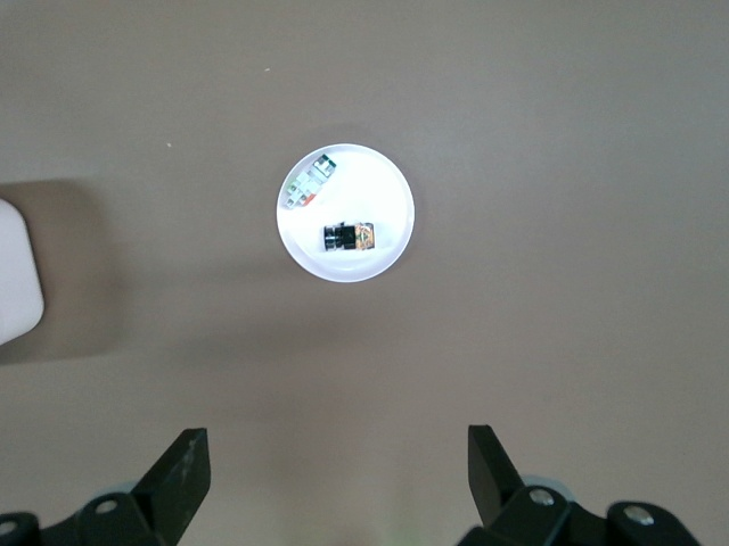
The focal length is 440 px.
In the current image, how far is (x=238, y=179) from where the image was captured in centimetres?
60.3

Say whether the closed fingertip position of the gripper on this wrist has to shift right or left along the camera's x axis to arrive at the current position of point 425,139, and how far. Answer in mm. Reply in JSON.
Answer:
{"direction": "right", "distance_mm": 89}

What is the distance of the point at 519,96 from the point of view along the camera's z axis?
57.9 centimetres

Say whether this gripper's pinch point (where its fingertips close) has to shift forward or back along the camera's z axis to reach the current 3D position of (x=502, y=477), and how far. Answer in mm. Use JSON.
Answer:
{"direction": "back", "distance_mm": 49}

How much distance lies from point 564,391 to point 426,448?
0.728 feet

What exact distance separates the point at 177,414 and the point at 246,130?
1.414 feet

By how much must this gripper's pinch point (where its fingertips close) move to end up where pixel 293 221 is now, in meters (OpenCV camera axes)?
(-0.090, -0.133, 0.440)

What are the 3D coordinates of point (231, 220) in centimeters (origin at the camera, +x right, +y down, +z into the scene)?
(-18.8, -7.6, 61.2)

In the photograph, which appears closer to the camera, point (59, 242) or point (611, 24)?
point (611, 24)

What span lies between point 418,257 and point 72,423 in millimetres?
581

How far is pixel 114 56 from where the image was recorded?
57.7cm

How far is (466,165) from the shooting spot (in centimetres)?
59.6

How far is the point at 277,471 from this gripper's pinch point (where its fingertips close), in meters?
0.581

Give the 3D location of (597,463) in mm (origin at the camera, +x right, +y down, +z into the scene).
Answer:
(352, 289, 668)

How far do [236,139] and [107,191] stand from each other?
0.643 ft

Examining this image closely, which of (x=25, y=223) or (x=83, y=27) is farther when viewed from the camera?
(x=25, y=223)

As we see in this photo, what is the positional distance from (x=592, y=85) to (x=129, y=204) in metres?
0.648

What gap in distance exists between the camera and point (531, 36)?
56.7 centimetres

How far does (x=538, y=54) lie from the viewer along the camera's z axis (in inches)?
22.46

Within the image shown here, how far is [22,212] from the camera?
612mm

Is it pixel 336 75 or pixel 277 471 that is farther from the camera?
pixel 277 471

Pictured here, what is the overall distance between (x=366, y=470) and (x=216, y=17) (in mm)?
673

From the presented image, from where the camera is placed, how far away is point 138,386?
65.5cm

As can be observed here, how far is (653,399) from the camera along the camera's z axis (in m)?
0.649

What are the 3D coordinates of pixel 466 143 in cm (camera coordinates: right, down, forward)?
(13.3, -17.6, 59.1)
